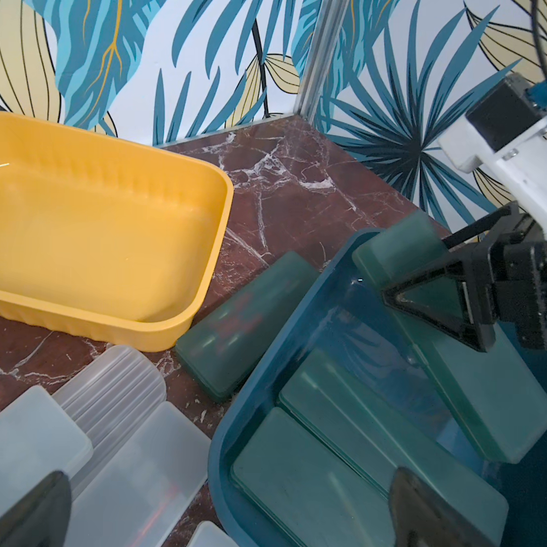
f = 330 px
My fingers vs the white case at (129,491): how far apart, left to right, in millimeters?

76 mm left

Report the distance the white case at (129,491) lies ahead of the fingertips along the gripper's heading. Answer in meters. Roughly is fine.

approximately 0.10 m

